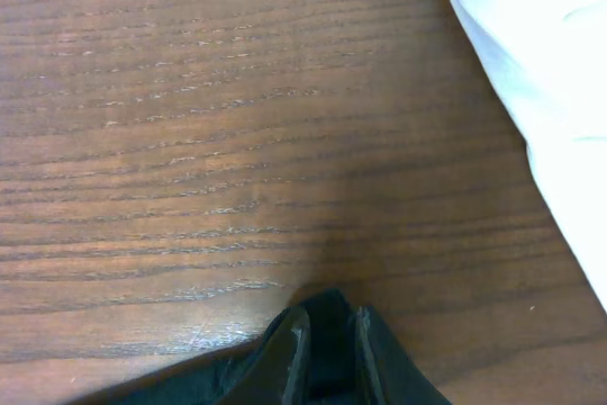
The black garment at column 328, row 360: which way does the white cloth at column 588, row 60 have to move to get there, right or left?
left
In image coordinates, must the black garment at column 328, row 360 move up or down to reach the white cloth at column 588, row 60?
up
